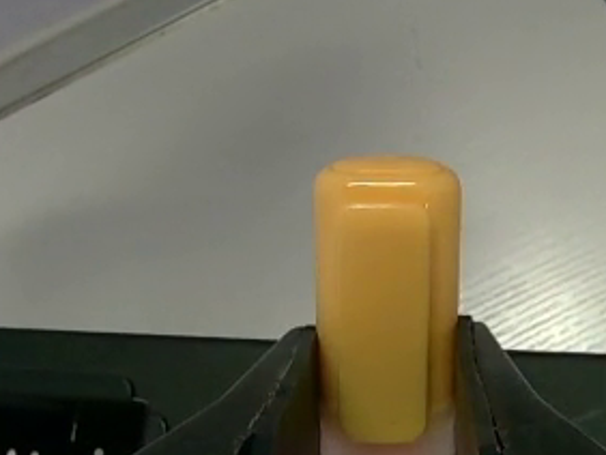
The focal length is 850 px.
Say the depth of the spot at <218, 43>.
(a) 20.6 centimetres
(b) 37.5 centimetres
b
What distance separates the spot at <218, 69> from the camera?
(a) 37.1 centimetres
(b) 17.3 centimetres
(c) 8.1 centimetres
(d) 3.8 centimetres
a
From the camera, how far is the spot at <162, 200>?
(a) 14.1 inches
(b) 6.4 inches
a
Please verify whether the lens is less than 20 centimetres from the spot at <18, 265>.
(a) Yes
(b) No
b
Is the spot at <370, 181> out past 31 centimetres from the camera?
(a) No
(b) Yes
a
